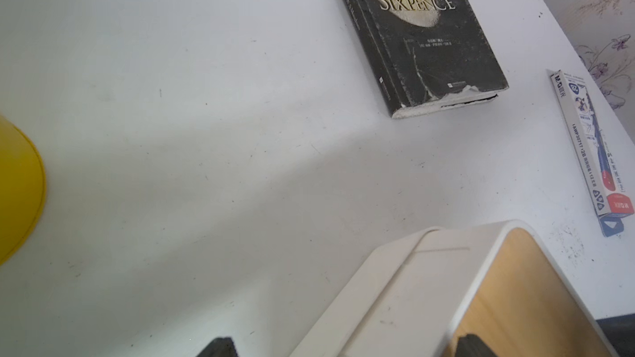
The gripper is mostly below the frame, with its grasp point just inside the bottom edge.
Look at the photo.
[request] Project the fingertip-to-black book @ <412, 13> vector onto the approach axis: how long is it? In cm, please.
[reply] 27.2 centimetres forward.
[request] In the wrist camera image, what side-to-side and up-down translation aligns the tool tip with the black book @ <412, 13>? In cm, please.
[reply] Shift it 6.4 centimetres right and 9.2 centimetres up.
